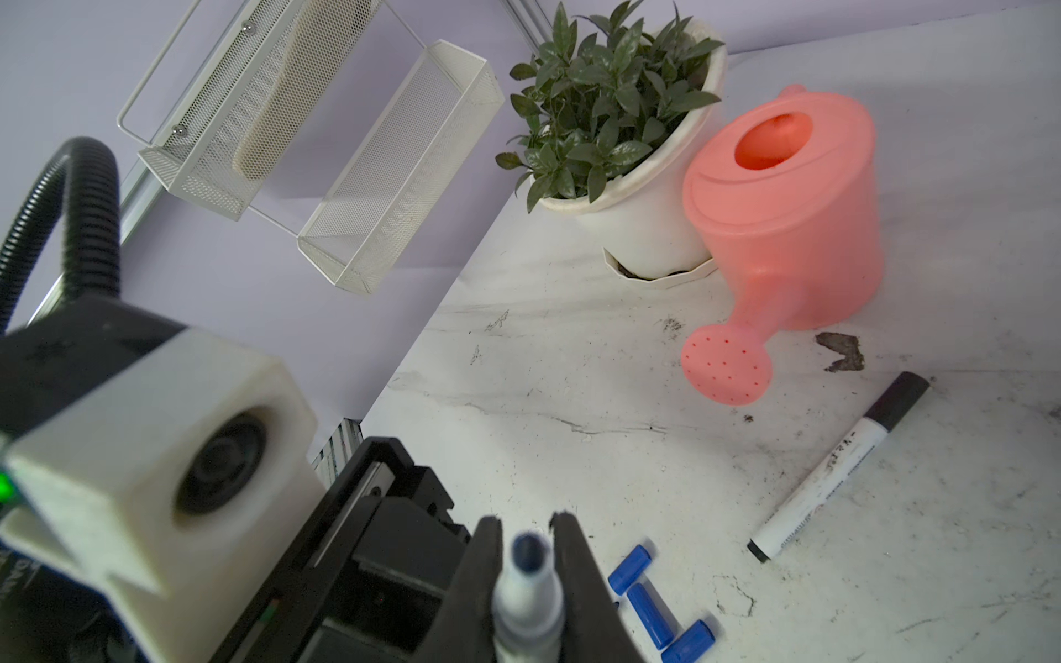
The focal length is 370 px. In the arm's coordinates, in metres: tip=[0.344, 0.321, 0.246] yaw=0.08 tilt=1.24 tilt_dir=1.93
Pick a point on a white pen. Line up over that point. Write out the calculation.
White pen: pixel (908, 388)
Going straight down, the gripper lands at: (746, 594)
Error right in the picture ~ 0.123 m
Error up in the picture ~ 0.085 m
Picture right, in the arm's axes = (cos(yaw), sin(yaw)) = (cos(0.08), sin(0.08)) = (0.997, 0.080)
Picture up, in the arm's axes = (-sin(yaw), cos(yaw)) = (-0.080, 0.997)
Move = error right * picture right + error up * picture up = 0.123 * (0.997, 0.080) + 0.085 * (-0.080, 0.997) = (0.116, 0.095) m
Goal = tip + move = (0.344, 0.321) + (0.116, 0.095) = (0.460, 0.416) m
Distance to move = sqrt(0.116**2 + 0.095**2) = 0.150 m
Lined up already (within 0.02 m)? 0.150 >= 0.02, so no
